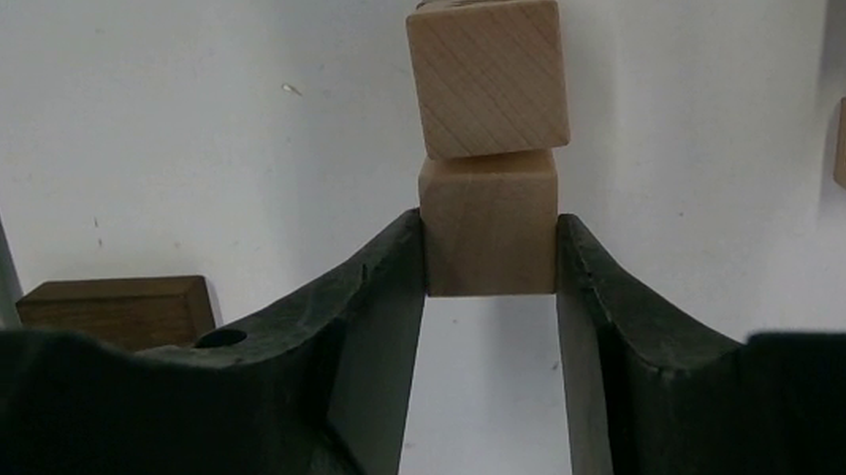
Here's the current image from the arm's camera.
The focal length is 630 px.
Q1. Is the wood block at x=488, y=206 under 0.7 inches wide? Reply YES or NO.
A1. NO

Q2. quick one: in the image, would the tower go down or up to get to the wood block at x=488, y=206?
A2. Down

